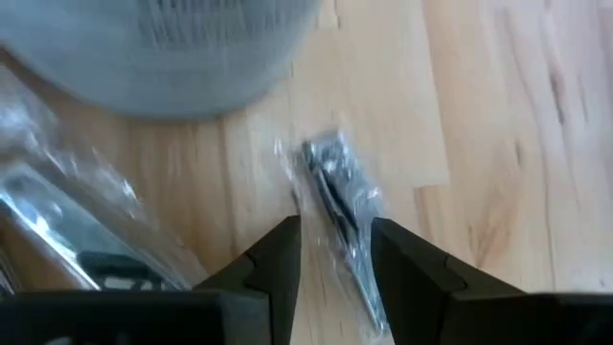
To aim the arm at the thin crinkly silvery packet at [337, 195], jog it 0.1 cm to the right and 0.4 cm up.
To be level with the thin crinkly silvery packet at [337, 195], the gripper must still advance 1.6 cm.
